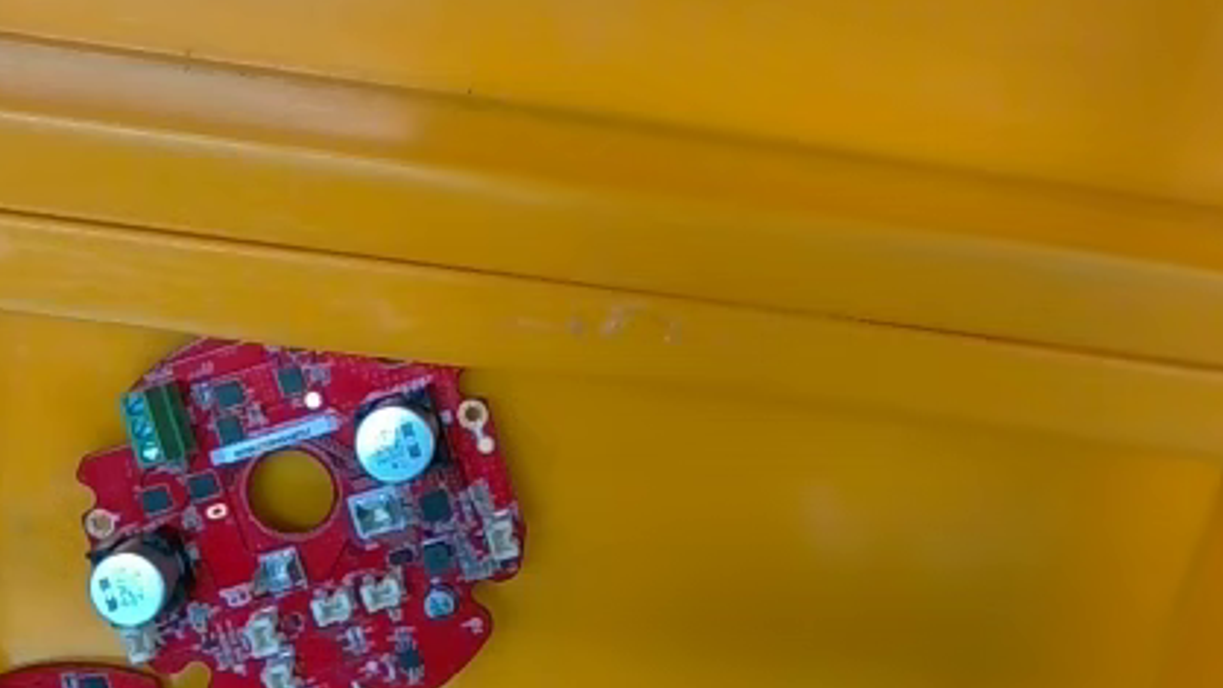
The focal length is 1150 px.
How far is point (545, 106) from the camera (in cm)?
22.7
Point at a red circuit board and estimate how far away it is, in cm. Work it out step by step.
Position in the image: (270, 625)
Edges: (89, 514), (520, 562)
Size in the image = sqrt((520 - 89)**2 + (562 - 514)**2) = 434 px
Physical size ~ 9.5 cm
Distance from the camera = focal length * physical size / size in the image = 1150 * 9.5 / 434 = 25.2 cm
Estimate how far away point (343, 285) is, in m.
0.174
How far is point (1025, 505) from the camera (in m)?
0.261
